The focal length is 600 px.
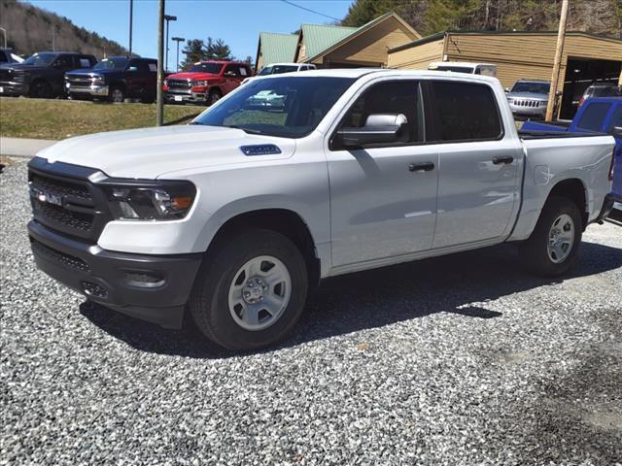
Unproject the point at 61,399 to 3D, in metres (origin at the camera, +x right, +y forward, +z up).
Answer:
(-1.36, 3.26, -0.91)

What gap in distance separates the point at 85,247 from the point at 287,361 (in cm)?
144

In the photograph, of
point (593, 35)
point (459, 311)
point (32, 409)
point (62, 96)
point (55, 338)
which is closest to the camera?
point (32, 409)

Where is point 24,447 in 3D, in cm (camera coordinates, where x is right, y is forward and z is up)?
(-135, 282, -101)

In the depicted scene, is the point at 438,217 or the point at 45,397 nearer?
the point at 45,397

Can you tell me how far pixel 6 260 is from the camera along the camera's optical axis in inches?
228

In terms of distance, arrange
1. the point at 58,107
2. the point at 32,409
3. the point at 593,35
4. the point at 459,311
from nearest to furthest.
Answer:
the point at 32,409 < the point at 459,311 < the point at 58,107 < the point at 593,35

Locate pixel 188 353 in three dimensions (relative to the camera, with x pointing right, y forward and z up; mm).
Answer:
(-806, 3904, -794)

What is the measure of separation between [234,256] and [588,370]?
8.00ft

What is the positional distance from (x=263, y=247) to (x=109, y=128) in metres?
15.9

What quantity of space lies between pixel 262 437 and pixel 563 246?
4.19 meters

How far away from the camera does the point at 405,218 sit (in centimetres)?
448

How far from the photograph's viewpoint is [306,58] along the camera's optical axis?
44625mm

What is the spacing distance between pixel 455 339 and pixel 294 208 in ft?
5.12

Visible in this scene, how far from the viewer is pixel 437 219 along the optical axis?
4688 mm

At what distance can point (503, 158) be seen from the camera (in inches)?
200

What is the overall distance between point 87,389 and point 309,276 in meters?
1.65

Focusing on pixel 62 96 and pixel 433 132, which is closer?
pixel 433 132

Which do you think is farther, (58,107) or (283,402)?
(58,107)

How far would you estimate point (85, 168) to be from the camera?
3535 mm

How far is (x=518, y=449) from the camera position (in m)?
2.98

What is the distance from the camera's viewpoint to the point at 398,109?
459 centimetres

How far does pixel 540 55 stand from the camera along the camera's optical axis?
31141mm
